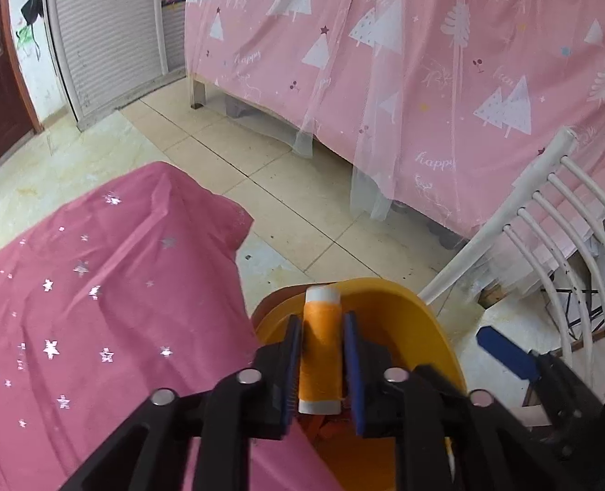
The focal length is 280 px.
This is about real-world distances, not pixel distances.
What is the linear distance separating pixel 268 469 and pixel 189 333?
88mm

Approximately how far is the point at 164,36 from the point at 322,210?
69.86 inches

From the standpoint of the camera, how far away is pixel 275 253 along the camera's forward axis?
1.058 meters

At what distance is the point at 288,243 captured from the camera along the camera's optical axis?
3.568 ft

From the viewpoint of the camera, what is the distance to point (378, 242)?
1.124 meters

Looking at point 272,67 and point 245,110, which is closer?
point 272,67

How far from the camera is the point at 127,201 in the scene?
7.56 inches

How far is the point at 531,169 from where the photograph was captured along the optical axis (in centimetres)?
27.5

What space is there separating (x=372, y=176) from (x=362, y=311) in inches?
29.12

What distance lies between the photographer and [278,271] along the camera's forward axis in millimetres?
1020

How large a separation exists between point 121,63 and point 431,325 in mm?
2197

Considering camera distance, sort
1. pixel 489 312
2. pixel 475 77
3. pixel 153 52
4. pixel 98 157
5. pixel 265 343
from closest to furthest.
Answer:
pixel 265 343, pixel 475 77, pixel 489 312, pixel 98 157, pixel 153 52

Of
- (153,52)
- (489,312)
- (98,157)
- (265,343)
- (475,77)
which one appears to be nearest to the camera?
(265,343)

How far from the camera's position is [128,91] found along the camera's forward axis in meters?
1.534

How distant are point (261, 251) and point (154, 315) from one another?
90.9cm

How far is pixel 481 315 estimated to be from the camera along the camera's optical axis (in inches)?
38.68

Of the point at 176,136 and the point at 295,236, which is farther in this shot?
the point at 176,136

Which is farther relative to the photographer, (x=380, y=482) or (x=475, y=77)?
(x=475, y=77)

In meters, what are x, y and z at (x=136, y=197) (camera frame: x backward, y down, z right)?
(-0.195, -0.038, -0.133)

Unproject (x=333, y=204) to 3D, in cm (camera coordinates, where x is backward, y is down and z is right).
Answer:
(-120.9, -17.9, 13.5)

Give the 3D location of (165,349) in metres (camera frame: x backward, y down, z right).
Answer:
(-0.141, 0.059, -0.079)

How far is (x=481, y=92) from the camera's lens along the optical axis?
0.680m

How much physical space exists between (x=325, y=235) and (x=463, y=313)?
0.654m
